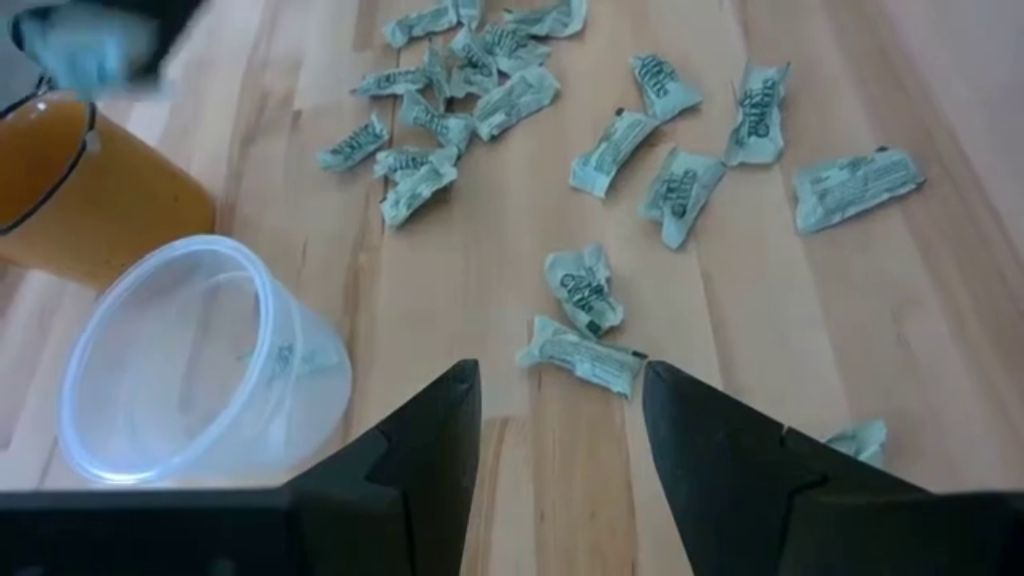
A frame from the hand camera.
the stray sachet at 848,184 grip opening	25 mm
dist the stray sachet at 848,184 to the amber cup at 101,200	389 mm
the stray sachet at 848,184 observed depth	236 mm
